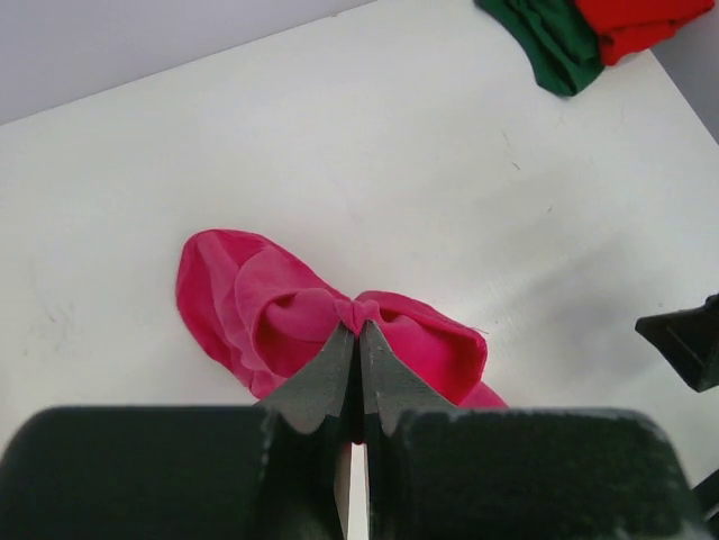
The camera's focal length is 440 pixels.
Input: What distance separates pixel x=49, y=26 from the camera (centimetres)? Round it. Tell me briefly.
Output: In camera coordinates, pixel x=49, y=26 has a depth of 40cm.
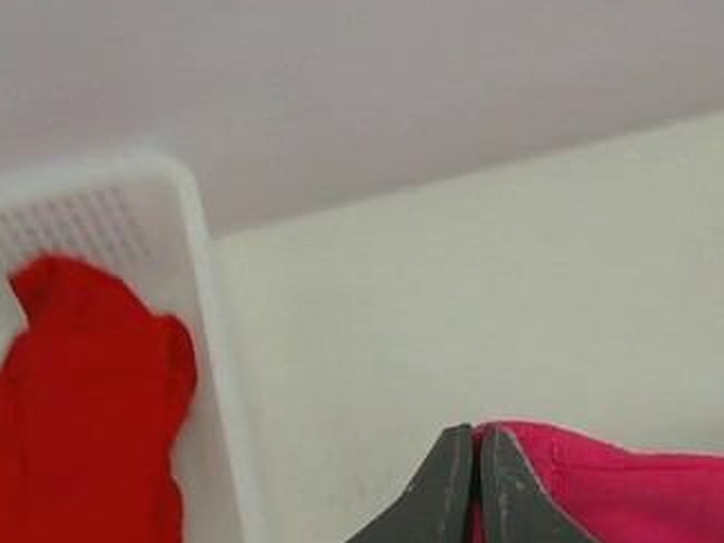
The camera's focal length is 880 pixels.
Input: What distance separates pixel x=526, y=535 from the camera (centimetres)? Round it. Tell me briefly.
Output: In camera coordinates, pixel x=526, y=535 has a depth of 9cm.
